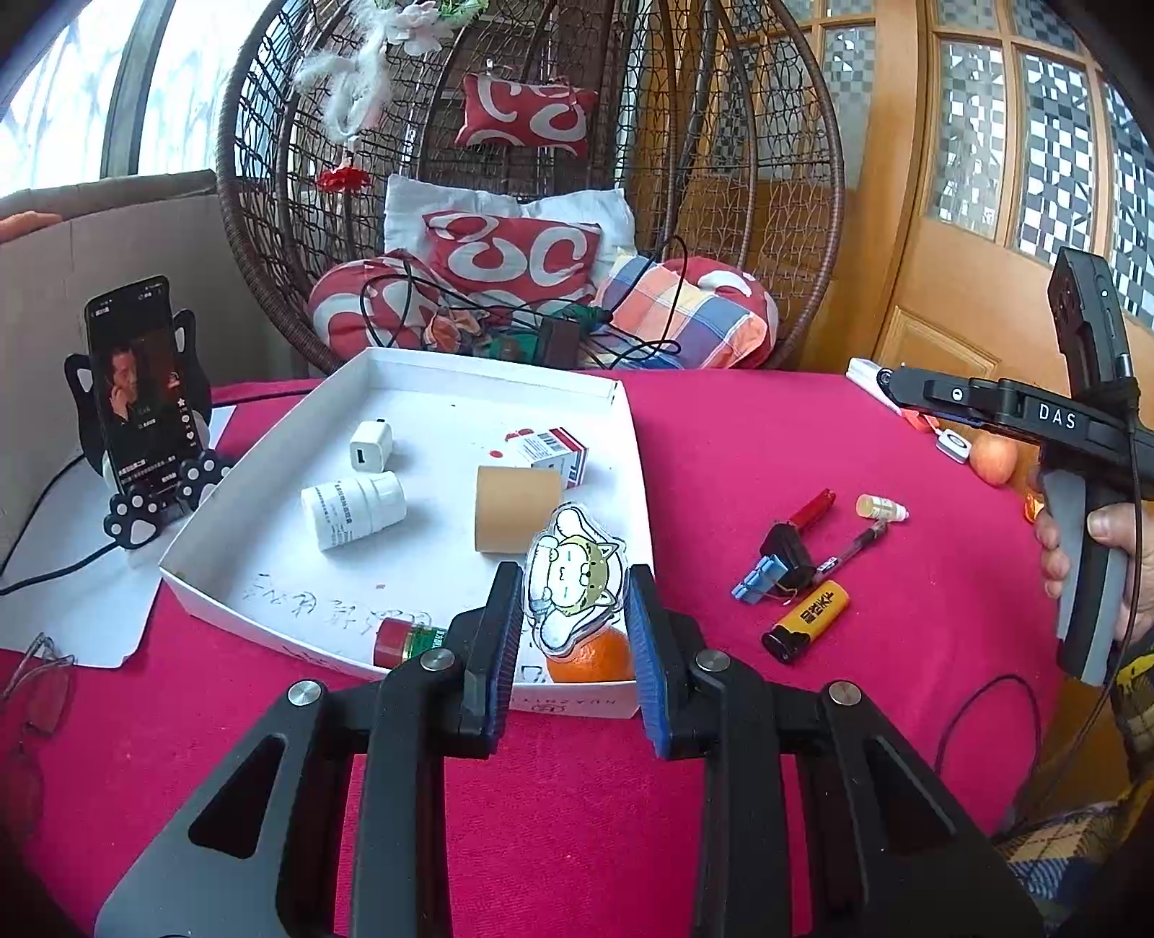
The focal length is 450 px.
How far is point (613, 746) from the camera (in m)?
0.172
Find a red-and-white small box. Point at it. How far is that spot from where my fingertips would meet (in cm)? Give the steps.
Where the fingertips would meet: pixel (570, 589), depth ≈ 13.1 cm
Red-and-white small box: pixel (555, 447), depth ≈ 30.3 cm
Forward = object depth - fingertip depth = 30.3 - 13.1 = 17.2 cm
Right of the fingertips ≈ -1.1 cm
Down from the fingertips ≈ -5.2 cm
Straight-line distance = √(forward² + right² + down²) = √(17.2² + (-1.1)² + (-5.2)²) = 18.0 cm
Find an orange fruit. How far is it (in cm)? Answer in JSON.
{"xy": [603, 656], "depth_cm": 17.1}
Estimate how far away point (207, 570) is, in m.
0.183
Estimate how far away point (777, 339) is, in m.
0.663
